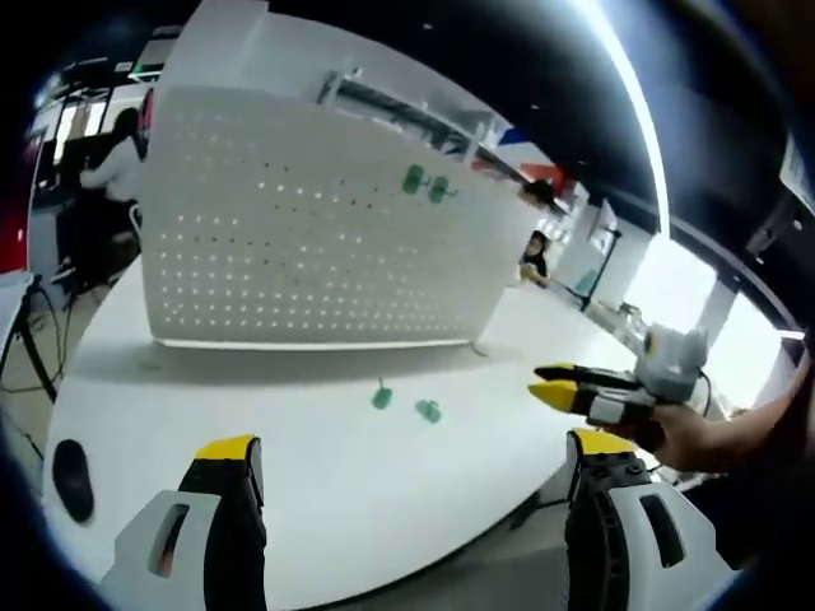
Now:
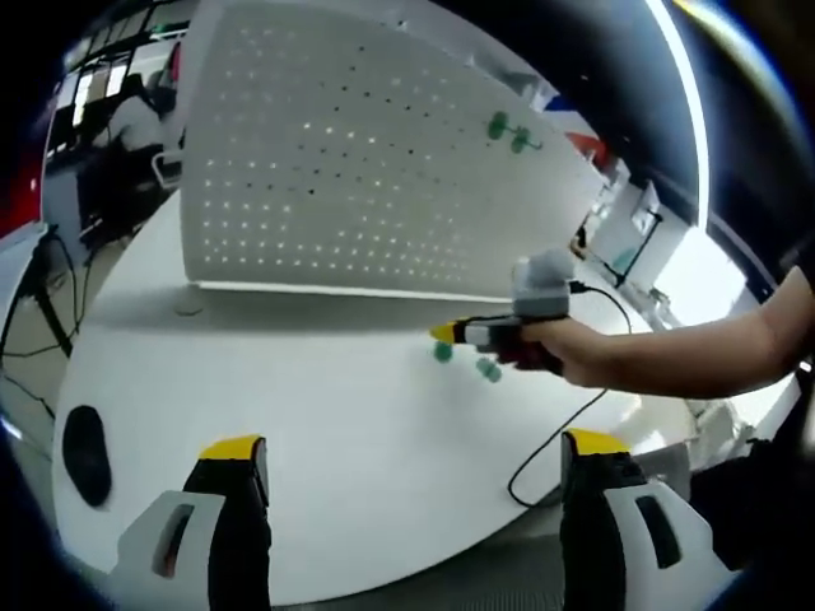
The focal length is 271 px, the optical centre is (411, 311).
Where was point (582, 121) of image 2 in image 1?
[537, 151]
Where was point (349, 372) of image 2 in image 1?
[297, 421]
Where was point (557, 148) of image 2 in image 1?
[486, 189]
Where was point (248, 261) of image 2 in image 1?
[202, 322]
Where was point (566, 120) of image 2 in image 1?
[520, 152]
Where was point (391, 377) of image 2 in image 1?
[336, 424]
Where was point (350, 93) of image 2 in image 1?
[279, 167]
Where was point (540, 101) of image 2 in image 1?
[493, 137]
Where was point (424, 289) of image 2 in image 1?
[369, 340]
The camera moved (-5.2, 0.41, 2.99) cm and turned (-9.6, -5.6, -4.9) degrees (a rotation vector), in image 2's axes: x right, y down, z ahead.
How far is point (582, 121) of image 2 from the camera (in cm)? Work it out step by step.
Match in image 1: (537, 151)
Lens distortion: too large to triangulate
Estimated depth: about 279.5 cm
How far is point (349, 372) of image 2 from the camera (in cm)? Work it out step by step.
Match in image 1: (297, 421)
Lens distortion: too large to triangulate
Estimated depth: about 31.2 cm
